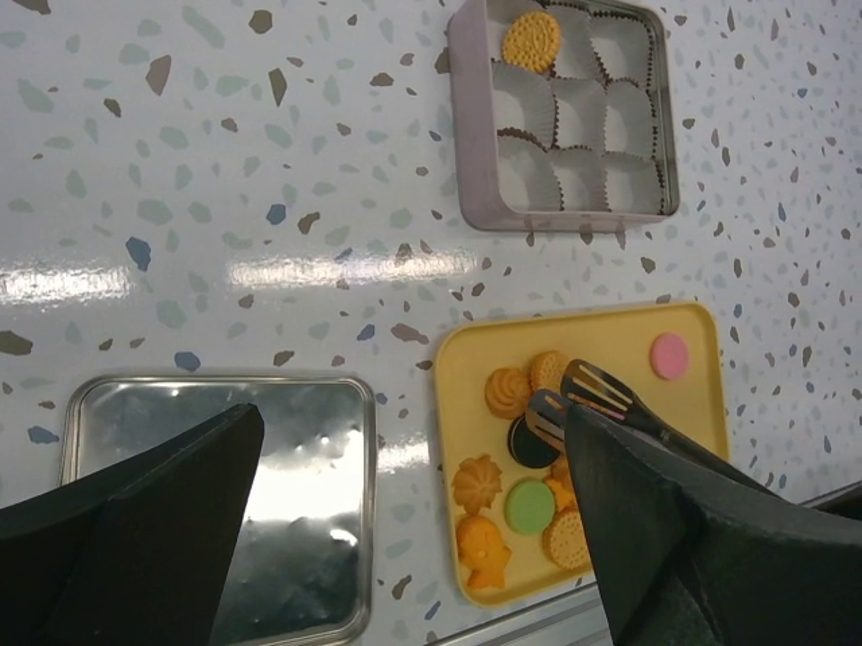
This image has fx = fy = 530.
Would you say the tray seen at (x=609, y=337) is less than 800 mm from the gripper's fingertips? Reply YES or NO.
YES.
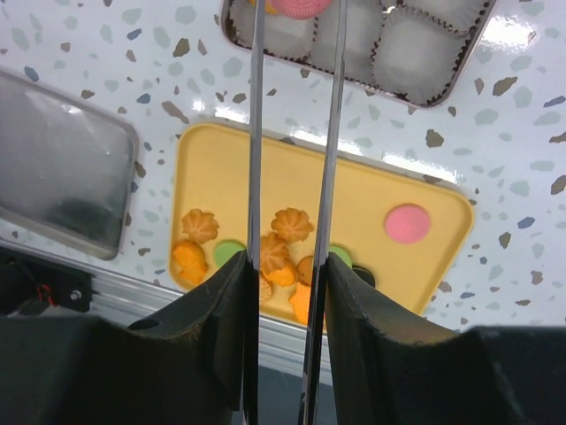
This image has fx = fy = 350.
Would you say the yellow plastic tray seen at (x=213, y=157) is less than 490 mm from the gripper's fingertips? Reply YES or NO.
YES.
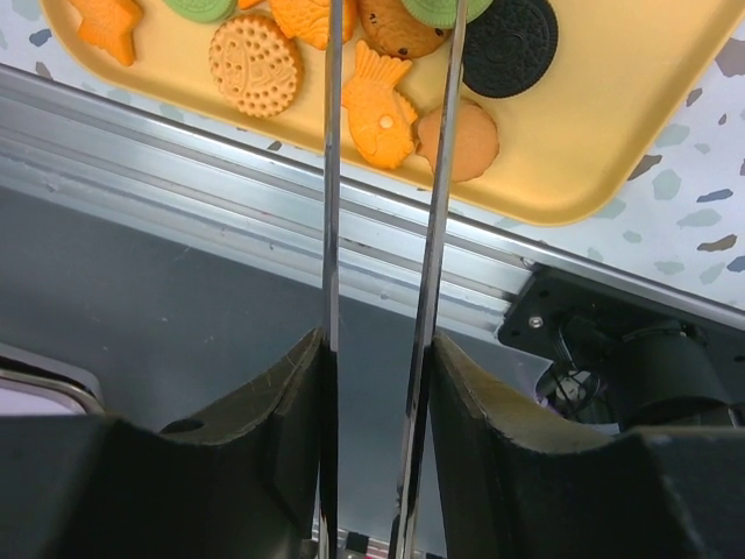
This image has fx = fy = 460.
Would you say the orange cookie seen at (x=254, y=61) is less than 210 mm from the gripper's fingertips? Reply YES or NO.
YES.
